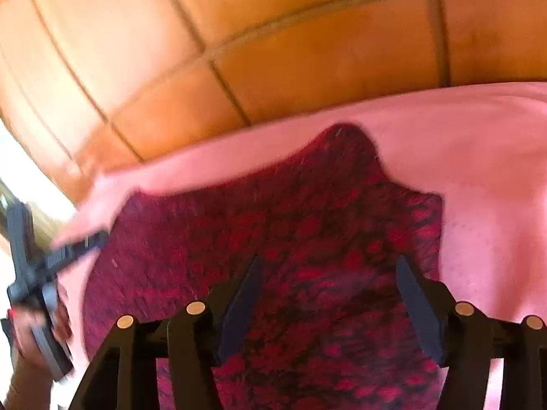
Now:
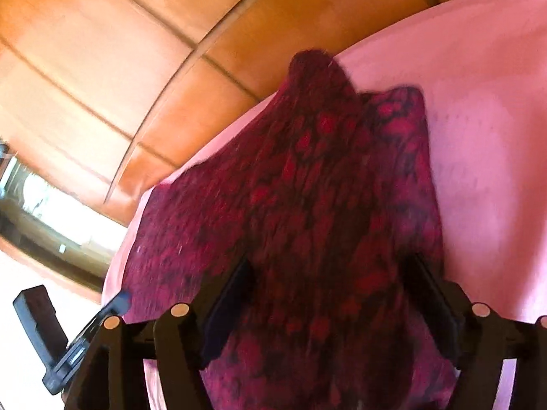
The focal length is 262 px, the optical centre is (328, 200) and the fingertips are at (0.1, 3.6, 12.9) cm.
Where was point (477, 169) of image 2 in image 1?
[470, 273]
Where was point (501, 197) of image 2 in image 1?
[485, 297]
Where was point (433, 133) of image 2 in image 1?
[443, 235]
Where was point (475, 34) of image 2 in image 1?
[487, 140]
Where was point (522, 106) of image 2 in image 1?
[513, 228]
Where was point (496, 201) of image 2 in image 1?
[481, 299]
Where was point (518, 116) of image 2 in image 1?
[508, 236]
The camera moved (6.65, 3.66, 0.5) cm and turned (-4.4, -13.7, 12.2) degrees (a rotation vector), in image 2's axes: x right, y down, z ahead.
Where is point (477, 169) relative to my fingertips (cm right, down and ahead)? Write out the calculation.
In image 1: (470, 273)
Lens distortion: too large to triangulate
Depth ≈ 14.6 cm
Right of the camera ≈ 9.5 cm
Down from the camera ≈ -2.0 cm
Offset = (right, down, depth) - fingertips = (9.5, -2.0, 14.6) - (0.1, 3.6, 12.9) = (9.4, -5.6, 1.7) cm
Would closing now pinch that exact spot? no
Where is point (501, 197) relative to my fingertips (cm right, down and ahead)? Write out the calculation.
In image 1: (485, 297)
Lens distortion: too large to triangulate
Depth ≈ 13.2 cm
Right of the camera ≈ 10.4 cm
Down from the camera ≈ -0.2 cm
Offset = (right, down, depth) - fingertips = (10.4, -0.2, 13.2) - (0.1, 3.6, 12.9) = (10.3, -3.8, 0.3) cm
Would closing now pinch that exact spot? no
